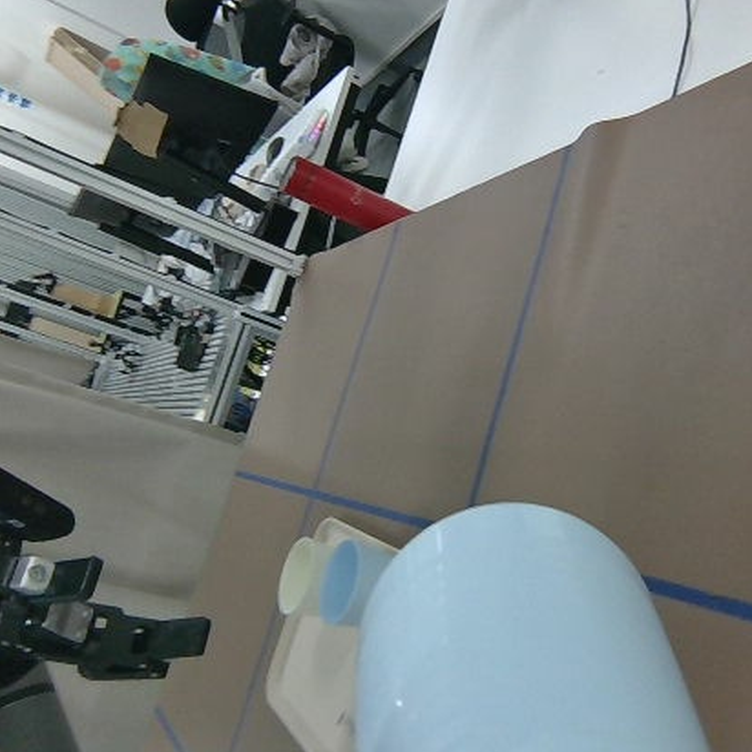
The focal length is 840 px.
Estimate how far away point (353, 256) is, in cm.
132.3
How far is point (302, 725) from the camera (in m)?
0.910
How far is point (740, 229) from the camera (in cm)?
60.1
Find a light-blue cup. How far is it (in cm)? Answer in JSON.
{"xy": [358, 563], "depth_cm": 73.5}
